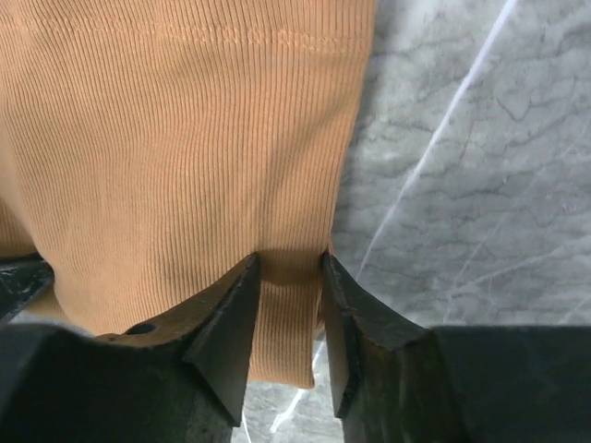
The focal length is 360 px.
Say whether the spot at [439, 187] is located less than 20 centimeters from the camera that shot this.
yes

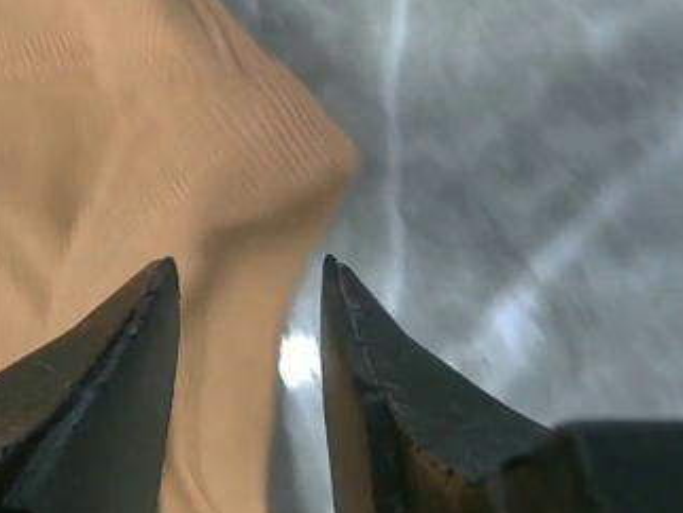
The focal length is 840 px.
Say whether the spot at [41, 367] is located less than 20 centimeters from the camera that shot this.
yes

